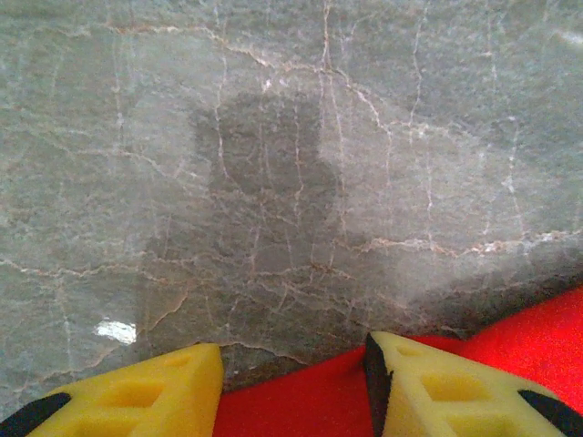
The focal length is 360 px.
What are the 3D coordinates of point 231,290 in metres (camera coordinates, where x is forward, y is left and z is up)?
(0.091, 0.014, -0.018)

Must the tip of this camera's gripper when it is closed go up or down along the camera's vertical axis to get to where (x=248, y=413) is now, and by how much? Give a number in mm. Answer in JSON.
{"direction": "down", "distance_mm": 17}

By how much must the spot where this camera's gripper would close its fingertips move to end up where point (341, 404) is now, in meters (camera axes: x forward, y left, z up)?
(0.002, -0.013, -0.015)

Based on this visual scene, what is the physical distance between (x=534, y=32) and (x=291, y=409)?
0.11m

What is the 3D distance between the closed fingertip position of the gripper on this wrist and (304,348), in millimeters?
4

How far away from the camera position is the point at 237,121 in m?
0.08

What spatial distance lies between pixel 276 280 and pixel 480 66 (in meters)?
0.07

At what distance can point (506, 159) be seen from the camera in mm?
90

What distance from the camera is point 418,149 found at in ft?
0.29

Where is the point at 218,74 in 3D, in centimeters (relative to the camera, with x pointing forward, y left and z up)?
(8.0, 1.5, 3.3)

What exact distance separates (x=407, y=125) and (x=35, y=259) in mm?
95

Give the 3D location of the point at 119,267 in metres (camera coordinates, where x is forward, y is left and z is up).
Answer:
(0.087, 0.041, -0.012)

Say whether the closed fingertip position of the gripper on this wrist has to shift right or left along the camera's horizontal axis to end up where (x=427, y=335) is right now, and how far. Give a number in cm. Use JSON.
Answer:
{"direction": "right", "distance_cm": 3.8}

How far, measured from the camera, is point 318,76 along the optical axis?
3.23 inches

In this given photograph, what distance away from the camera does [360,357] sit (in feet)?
0.31

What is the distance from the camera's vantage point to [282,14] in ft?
0.26

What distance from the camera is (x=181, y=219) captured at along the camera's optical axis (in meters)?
0.09

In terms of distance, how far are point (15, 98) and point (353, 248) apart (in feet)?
0.28

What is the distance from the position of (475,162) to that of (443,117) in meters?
0.01

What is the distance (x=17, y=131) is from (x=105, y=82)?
0.02 m

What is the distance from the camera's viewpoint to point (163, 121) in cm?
8.1

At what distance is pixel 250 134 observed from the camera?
0.08m
